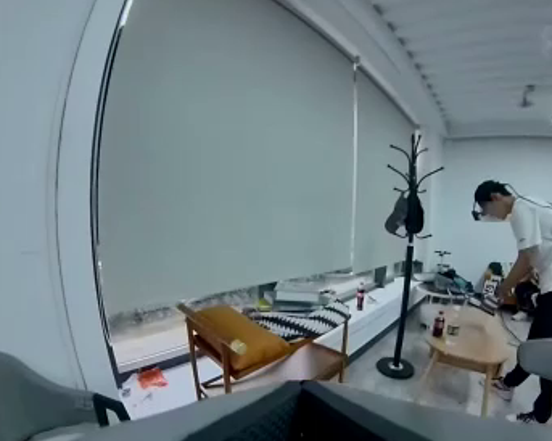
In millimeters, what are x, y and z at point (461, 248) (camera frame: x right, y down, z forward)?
(2966, 351, 3277)

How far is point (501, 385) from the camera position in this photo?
0.996 metres

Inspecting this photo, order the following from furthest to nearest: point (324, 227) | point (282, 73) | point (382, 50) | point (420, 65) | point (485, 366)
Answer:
point (420, 65) > point (382, 50) > point (324, 227) > point (282, 73) > point (485, 366)

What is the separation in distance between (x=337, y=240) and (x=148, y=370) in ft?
4.770

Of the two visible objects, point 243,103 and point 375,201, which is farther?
point 375,201

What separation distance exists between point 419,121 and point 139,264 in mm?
3615

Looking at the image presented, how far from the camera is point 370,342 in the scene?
6.143 ft

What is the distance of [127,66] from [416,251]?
137.73 inches

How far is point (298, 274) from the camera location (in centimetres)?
148.9

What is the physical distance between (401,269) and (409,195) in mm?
1862

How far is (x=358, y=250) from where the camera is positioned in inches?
78.47

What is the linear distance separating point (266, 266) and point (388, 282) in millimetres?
2054

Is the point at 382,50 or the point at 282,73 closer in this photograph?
the point at 282,73

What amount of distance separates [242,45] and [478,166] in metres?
3.974

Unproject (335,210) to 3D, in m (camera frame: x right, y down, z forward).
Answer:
(0.431, -0.083, 1.752)

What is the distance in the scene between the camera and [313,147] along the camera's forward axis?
61.71 inches

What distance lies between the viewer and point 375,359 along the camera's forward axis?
1.673 metres

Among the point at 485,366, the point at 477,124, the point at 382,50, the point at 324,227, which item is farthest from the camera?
the point at 477,124

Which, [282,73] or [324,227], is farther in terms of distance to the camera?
[324,227]

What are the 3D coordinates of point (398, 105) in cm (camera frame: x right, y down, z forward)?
(138.3, -139.4, 259.3)

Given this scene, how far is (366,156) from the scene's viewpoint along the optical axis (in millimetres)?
2051

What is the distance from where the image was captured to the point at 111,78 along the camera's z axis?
79.4 cm

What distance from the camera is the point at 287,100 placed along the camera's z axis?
1.406 metres
